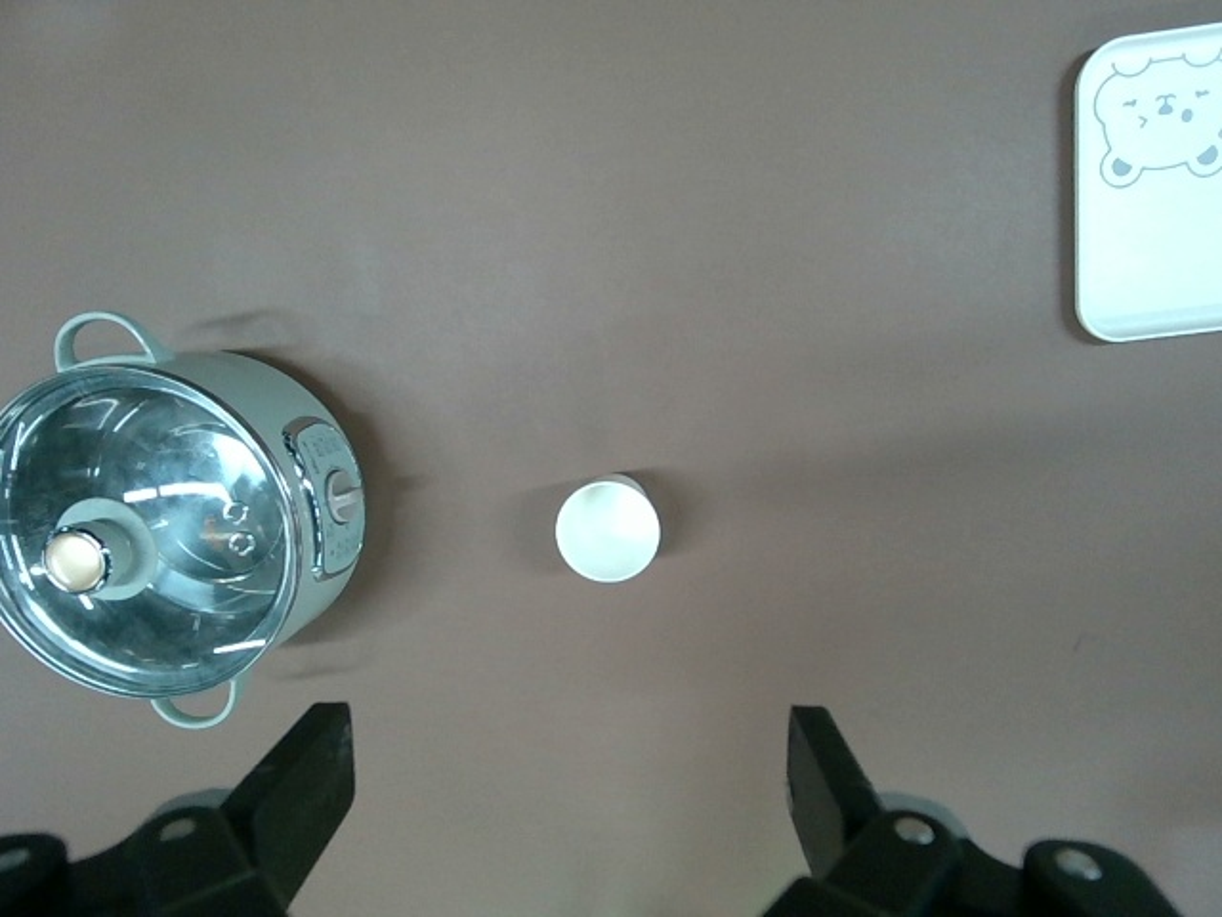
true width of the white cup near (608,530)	77 mm
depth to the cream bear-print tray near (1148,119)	554 mm
